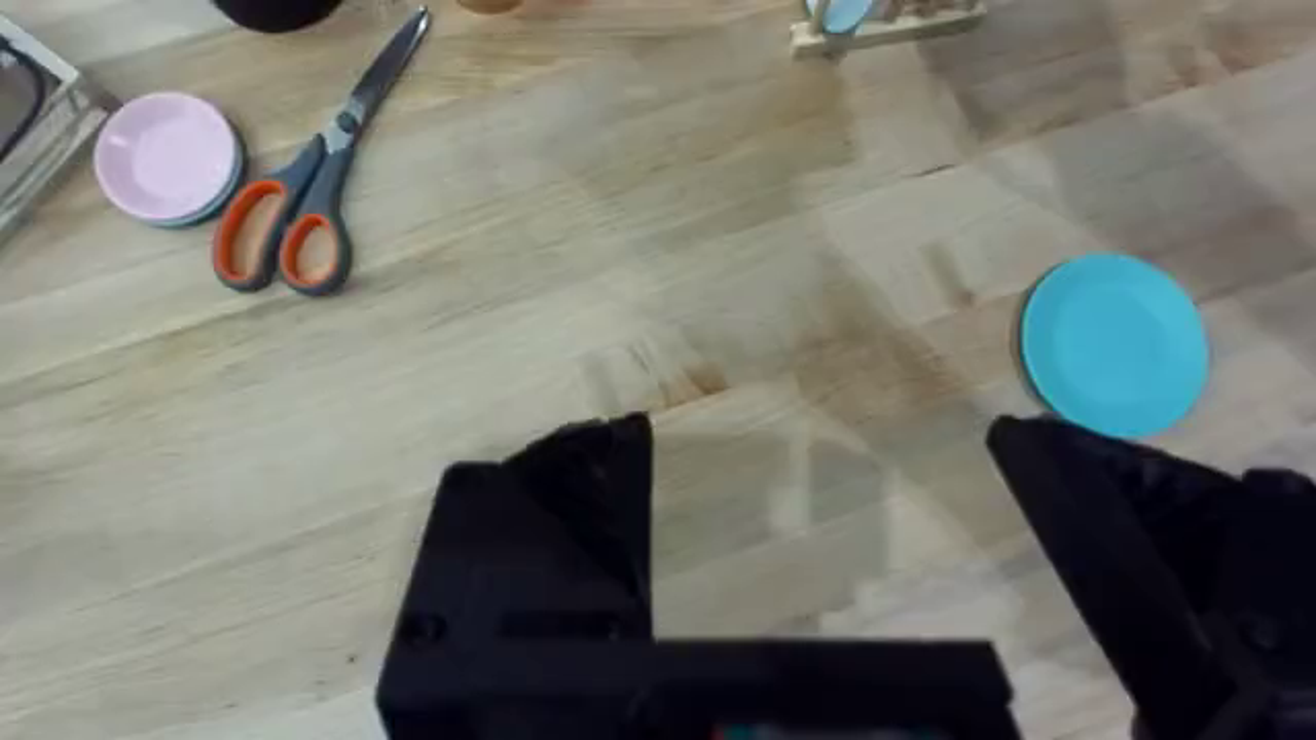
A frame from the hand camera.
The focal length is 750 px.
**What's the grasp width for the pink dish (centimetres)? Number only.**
8.5

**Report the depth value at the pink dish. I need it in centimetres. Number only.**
44.6

